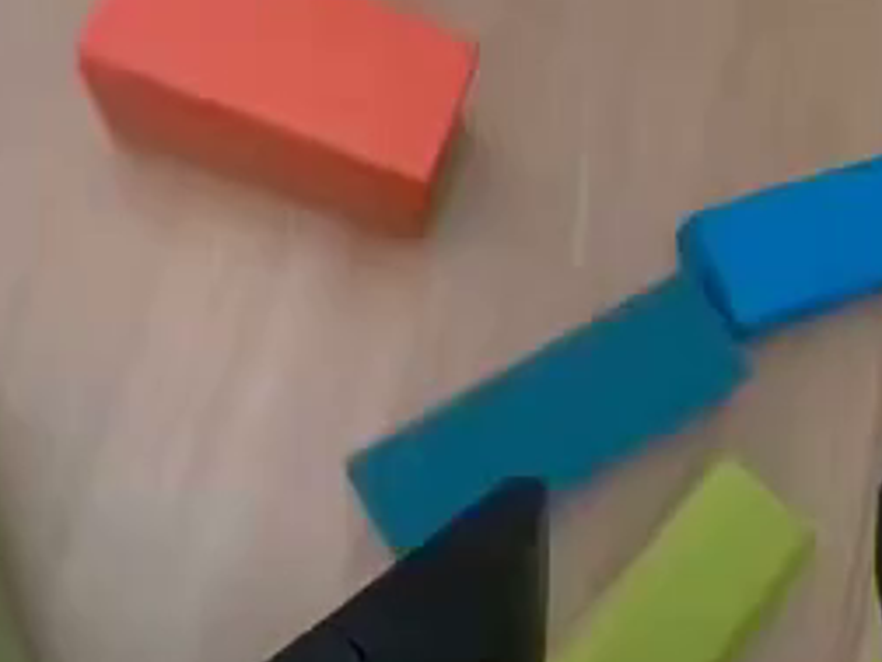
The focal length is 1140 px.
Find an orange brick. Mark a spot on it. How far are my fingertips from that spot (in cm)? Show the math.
Where the fingertips would meet: at (706, 547), depth: about 11.0 cm
Orange brick: at (267, 75), depth: about 18.7 cm
Ahead = object depth - fingertip depth = 18.7 - 11.0 = 7.7 cm
Right of the fingertips: about -6.5 cm
Down from the fingertips: about -6.4 cm
Straight-line distance = sqrt(ahead^2 + right^2 + down^2) = sqrt(7.7^2 + (-6.5)^2 + (-6.4)^2) = 11.9 cm
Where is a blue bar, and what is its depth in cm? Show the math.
Location: (649, 366)
Opposite edges: (372, 521), (723, 324)
Size in the image = sqrt((723 - 372)^2 + (521 - 324)^2) = 403 px
Real size: about 7.3 cm
Distance from the camera = focal length * real size / size in the image = 1140 * 7.3 / 403 = 20.7 cm
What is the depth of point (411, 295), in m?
0.21
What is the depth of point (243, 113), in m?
0.19
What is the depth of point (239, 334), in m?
0.21
